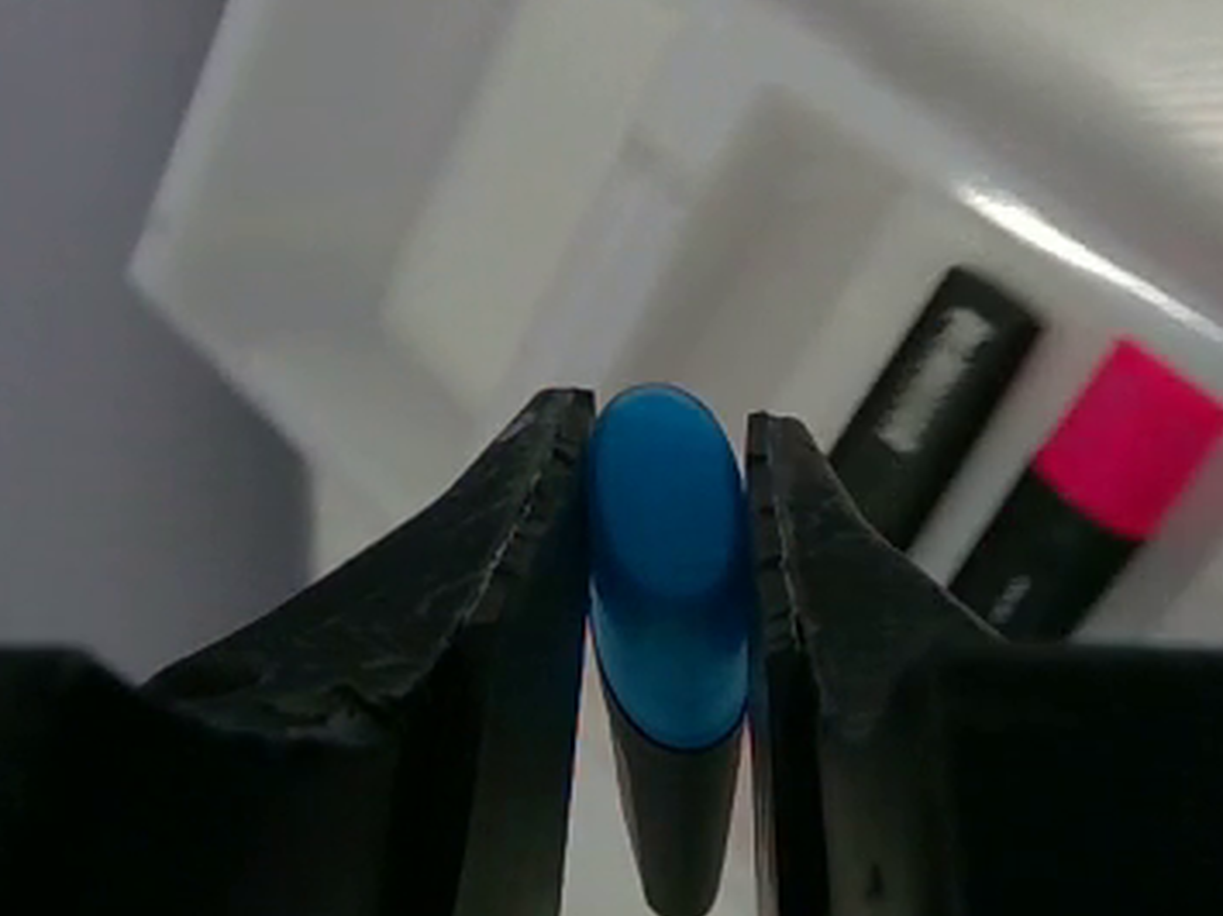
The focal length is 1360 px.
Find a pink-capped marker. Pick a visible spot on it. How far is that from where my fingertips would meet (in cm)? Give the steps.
Where the fingertips would meet: pixel (671, 436), depth ≈ 14.9 cm
Pink-capped marker: pixel (1135, 435), depth ≈ 25.7 cm
Forward = object depth − fingertip depth = 25.7 − 14.9 = 10.8 cm
Right of the fingertips ≈ 8.4 cm
Down from the fingertips ≈ 1.2 cm
Total distance = √(forward² + right² + down²) = √(10.8² + 8.4² + 1.2²) = 13.7 cm
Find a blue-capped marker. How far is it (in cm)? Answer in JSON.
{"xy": [652, 463], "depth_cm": 12.0}
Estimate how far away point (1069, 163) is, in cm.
27.9
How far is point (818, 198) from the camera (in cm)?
26.8
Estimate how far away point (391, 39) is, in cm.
32.6
